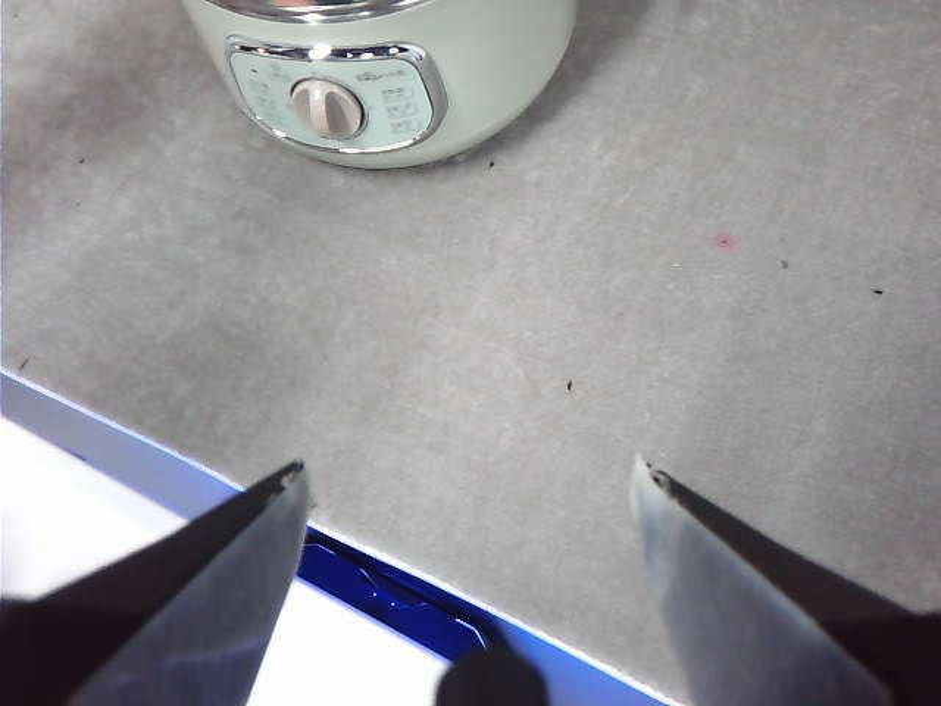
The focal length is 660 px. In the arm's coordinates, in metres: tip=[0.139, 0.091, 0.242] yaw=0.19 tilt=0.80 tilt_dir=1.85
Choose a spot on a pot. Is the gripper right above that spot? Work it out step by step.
Pot: pixel (384, 61)
Going straight down, the gripper lands at: (519, 583)
Error right in the picture: about -0.061 m
Error up in the picture: about 0.243 m
Picture right, in the arm's axes = (cos(yaw), sin(yaw)) = (cos(0.19), sin(0.19)) = (0.982, 0.189)
Picture up, in the arm's axes = (-sin(yaw), cos(yaw)) = (-0.189, 0.982)
Move = error right * picture right + error up * picture up = -0.061 * (0.982, 0.189) + 0.243 * (-0.189, 0.982) = (-0.106, 0.227) m
Goal = tip + move = (0.139, 0.091) + (-0.106, 0.227) = (0.033, 0.318) m
Distance to move = sqrt((-0.106)^2 + 0.227^2) = 0.251 m
Lined up (within 0.02 m)? 0.251 >= 0.02, so no
